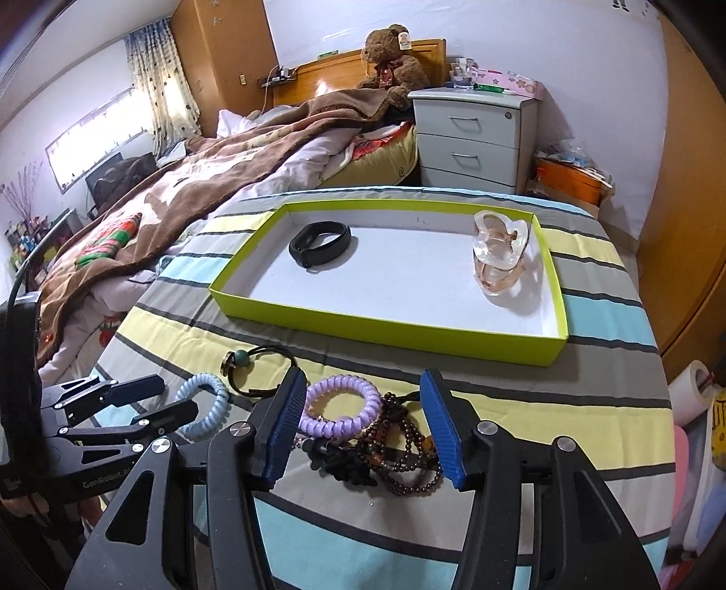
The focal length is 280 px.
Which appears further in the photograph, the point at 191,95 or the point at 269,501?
the point at 191,95

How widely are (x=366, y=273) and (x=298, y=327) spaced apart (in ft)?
0.25

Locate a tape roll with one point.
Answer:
(690, 390)

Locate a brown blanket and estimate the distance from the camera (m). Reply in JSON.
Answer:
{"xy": [204, 173], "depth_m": 0.909}

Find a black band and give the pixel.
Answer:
(321,243)

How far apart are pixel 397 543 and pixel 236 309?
210 millimetres

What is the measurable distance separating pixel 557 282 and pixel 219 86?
230.5 cm

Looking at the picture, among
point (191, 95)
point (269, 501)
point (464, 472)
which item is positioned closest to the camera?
point (464, 472)

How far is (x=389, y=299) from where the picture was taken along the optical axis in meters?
0.22

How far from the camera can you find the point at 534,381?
0.15 metres

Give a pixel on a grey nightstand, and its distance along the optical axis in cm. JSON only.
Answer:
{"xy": [472, 132], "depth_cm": 74.1}

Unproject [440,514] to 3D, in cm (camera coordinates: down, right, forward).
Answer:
(11.1, 4.2, 11.3)

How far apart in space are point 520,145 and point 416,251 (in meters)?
0.79

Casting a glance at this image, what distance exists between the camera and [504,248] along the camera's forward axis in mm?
191

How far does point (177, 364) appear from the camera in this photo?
21.0 centimetres

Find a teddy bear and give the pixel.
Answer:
(390,59)

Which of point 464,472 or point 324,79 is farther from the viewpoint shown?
point 324,79

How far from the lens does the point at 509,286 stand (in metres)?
0.19

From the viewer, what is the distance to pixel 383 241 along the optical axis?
10.74 inches

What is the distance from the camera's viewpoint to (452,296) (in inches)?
8.32

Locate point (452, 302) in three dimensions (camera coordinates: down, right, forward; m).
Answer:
(-0.002, 0.070, 0.207)

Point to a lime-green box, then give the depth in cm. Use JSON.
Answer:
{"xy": [363, 320], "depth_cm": 17.5}

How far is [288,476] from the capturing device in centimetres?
14.0
